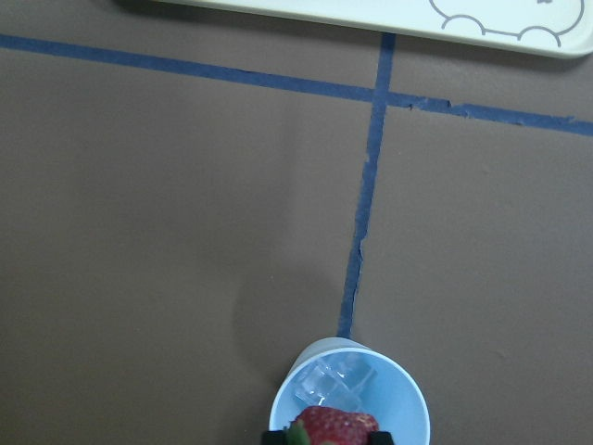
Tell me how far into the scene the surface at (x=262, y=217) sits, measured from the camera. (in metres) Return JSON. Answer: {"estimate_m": 0.297}
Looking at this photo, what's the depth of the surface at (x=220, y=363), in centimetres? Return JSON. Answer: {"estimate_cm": 29.0}
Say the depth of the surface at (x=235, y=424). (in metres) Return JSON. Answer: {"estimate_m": 0.287}
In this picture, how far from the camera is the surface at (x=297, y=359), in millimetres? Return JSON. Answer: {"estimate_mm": 283}
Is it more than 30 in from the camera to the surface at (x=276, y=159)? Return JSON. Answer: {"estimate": false}
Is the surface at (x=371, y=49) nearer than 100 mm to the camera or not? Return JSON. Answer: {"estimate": false}
